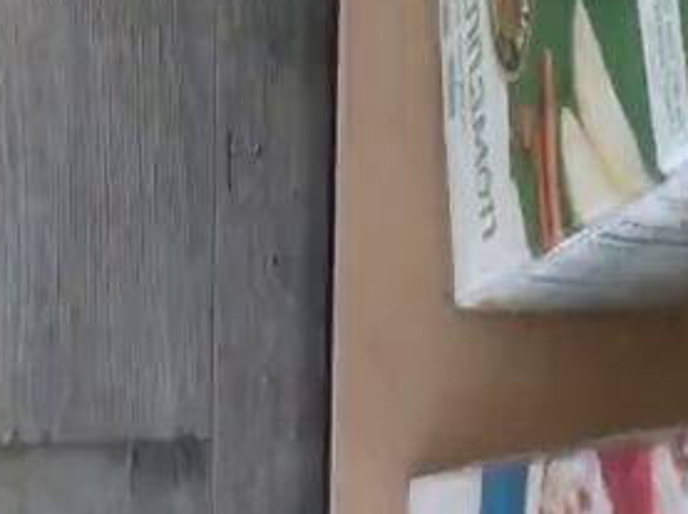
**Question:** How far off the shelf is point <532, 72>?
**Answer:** Its height is 94 mm.

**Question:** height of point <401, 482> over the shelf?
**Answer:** It's 0 mm up.

